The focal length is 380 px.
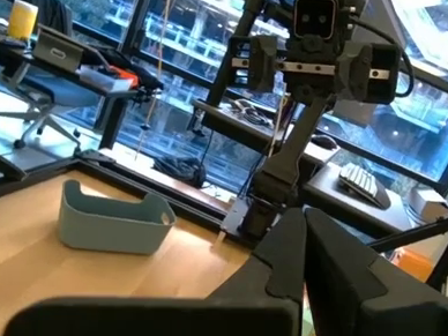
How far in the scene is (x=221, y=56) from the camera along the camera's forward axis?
3.404 m

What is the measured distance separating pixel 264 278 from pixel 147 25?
12.210 ft

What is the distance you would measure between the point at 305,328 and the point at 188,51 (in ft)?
10.614

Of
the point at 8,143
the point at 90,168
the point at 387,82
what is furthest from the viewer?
the point at 8,143

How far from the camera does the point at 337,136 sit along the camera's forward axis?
3.389 metres

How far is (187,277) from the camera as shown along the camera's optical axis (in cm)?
55.6

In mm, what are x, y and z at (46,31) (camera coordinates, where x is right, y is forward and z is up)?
(-870, 1942, 676)

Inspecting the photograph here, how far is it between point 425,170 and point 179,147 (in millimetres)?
2313

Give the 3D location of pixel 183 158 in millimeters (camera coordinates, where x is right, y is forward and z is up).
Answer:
(-354, 3412, 84)

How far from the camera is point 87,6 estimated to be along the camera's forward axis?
3.503 m

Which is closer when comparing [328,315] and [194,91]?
[328,315]

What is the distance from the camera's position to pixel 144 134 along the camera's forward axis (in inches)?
140.26

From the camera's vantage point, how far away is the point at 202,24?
3.385 m

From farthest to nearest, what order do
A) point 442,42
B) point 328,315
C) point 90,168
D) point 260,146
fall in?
point 442,42, point 260,146, point 90,168, point 328,315

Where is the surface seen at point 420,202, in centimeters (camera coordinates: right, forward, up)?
(168.9, 302.8, -29.9)

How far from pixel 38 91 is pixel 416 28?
10.149 feet

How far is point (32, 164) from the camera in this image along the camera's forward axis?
2.661 meters

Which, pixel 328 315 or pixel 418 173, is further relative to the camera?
pixel 418 173

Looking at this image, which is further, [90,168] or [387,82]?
[90,168]

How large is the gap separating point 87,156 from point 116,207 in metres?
0.229

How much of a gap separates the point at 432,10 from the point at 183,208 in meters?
3.275

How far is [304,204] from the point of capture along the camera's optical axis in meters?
1.097

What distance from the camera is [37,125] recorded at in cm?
303.9
